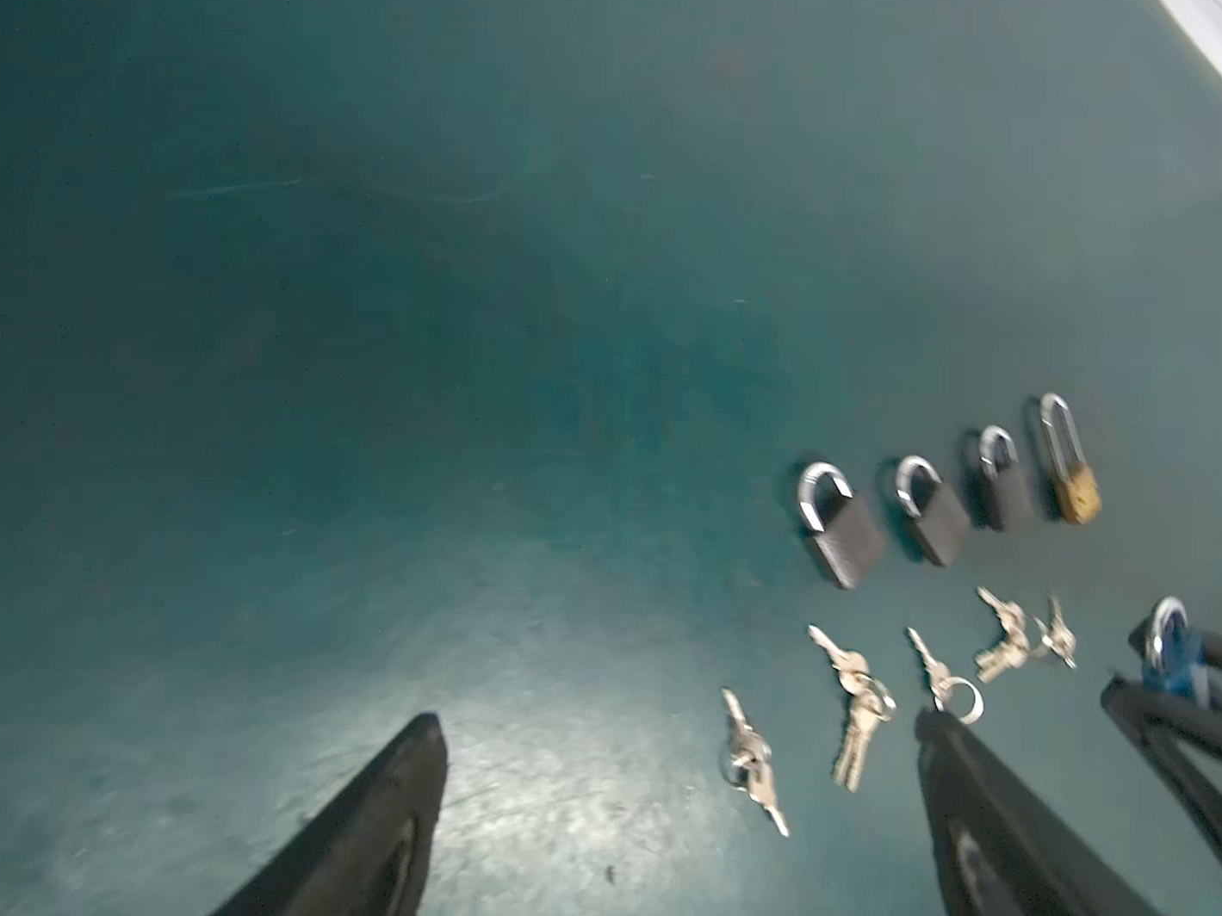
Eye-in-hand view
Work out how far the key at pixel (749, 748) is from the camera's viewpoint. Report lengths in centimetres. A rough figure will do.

24 centimeters

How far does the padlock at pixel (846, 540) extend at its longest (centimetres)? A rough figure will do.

5 centimeters

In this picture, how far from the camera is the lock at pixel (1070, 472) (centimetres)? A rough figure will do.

36 centimeters

